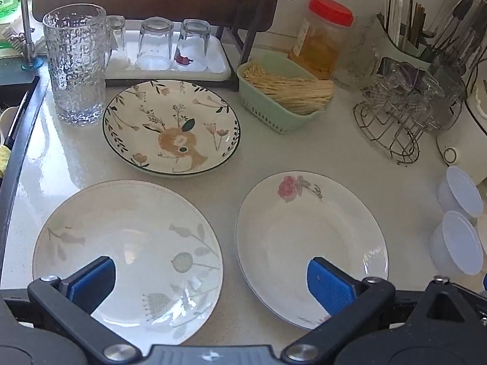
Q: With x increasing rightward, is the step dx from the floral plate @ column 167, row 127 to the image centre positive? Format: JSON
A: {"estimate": "yes"}
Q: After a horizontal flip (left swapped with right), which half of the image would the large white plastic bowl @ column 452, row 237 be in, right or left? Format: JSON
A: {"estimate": "left"}
